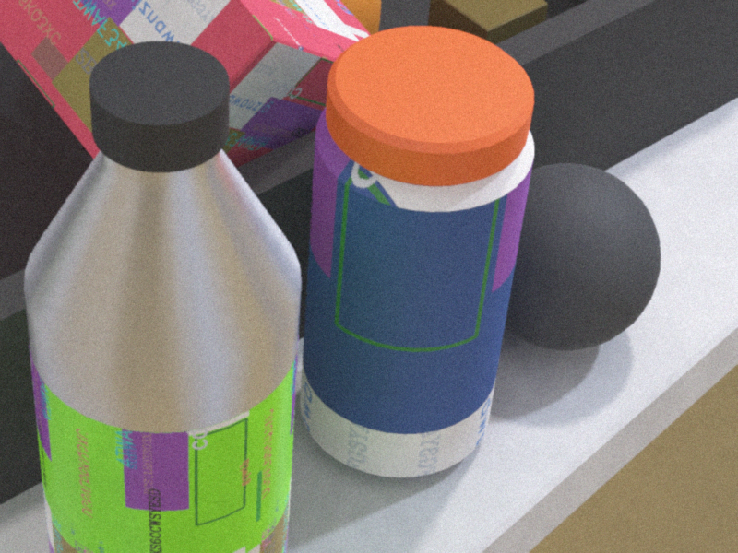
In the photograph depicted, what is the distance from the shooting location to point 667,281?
0.61m

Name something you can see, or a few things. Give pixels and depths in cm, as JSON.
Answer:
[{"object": "jar", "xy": [412, 246], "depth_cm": 46.6}]

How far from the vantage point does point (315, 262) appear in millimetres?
497

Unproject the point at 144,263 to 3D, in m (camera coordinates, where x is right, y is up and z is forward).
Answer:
(-0.049, 0.003, 0.377)

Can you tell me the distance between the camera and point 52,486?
433 millimetres

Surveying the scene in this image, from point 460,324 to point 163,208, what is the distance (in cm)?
14.0

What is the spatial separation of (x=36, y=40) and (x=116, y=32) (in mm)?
29

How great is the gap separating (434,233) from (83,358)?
0.381ft

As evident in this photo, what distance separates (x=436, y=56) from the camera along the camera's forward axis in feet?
1.55

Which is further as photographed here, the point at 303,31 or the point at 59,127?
the point at 59,127

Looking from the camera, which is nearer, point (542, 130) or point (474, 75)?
point (474, 75)

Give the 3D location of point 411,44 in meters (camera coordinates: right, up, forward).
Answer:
(0.012, 0.065, 0.477)

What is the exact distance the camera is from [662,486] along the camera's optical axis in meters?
1.67

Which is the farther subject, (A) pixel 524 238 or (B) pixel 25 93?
(B) pixel 25 93

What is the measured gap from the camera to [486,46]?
0.48 m

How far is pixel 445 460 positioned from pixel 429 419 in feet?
0.07

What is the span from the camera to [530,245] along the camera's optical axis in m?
0.55

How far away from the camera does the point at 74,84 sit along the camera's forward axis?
51.3 centimetres
